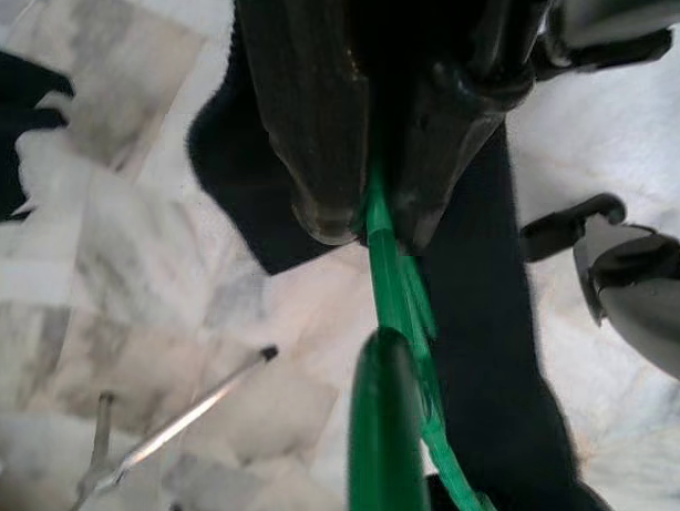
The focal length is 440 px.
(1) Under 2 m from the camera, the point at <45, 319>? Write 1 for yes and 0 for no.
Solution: 1
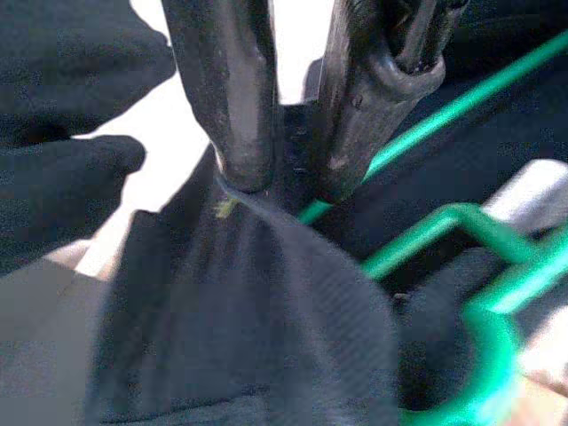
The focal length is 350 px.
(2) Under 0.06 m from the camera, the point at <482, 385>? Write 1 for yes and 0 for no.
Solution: 0
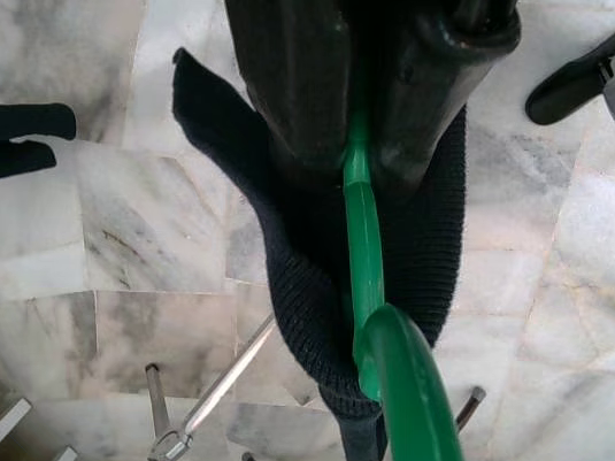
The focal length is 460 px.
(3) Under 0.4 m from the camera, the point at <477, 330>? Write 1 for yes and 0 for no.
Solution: 0
